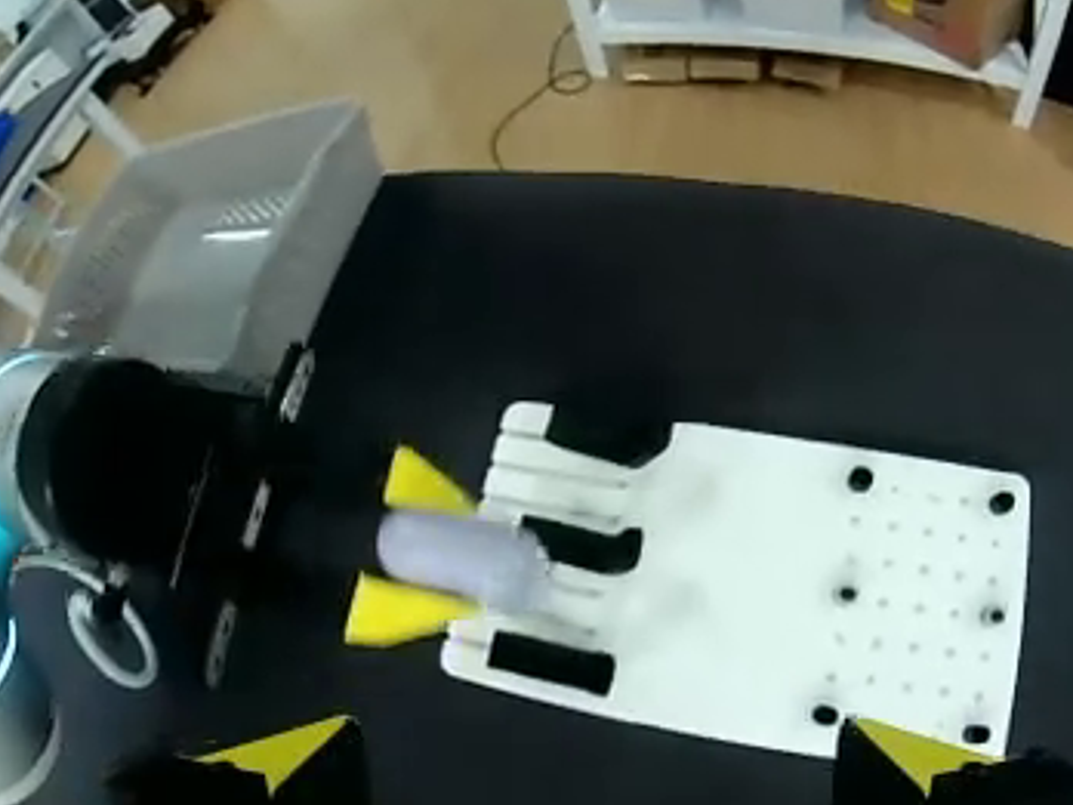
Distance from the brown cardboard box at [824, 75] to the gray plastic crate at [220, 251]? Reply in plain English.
A string stretched from the gray plastic crate at [220, 251] to the brown cardboard box at [824, 75] would measure 1464 millimeters.
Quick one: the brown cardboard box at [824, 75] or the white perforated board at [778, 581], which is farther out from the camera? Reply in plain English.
Comparing the white perforated board at [778, 581] with the brown cardboard box at [824, 75], the object at greater depth is the brown cardboard box.
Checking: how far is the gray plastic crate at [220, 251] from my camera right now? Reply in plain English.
From the viewpoint of this photo, the gray plastic crate at [220, 251] is 489 millimeters away.
